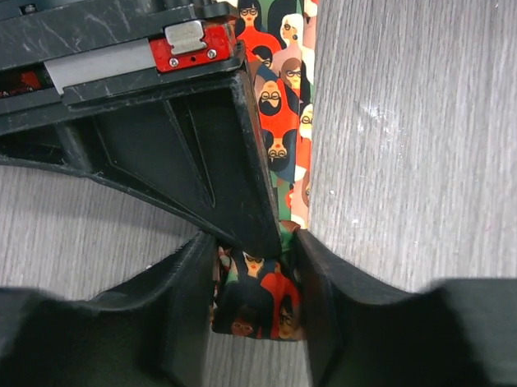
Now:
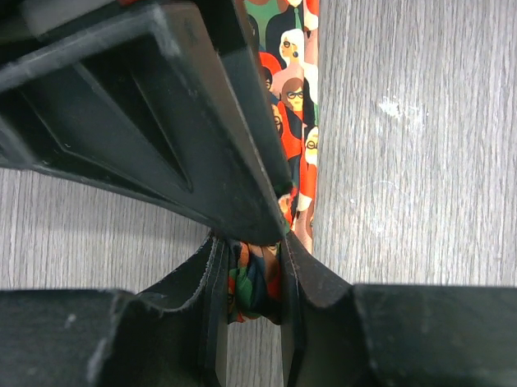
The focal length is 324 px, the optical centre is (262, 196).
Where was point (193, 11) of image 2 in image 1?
moved
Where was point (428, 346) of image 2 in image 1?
on the gripper
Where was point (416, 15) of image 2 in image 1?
[398, 29]
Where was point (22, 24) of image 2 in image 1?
moved
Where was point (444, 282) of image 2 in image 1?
[409, 273]
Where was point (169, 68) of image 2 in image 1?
moved
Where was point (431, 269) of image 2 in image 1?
[398, 261]
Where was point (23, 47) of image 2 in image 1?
moved
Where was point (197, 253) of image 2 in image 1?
on the gripper
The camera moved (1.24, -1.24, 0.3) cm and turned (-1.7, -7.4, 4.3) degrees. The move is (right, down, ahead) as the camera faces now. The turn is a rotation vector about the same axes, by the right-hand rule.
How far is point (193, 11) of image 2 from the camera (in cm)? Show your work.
Match in image 1: it moved, so can't triangulate
Depth: about 6.5 cm
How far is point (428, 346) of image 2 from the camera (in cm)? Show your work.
Match in image 1: it moves with the camera, so can't triangulate
Depth: about 3.0 cm
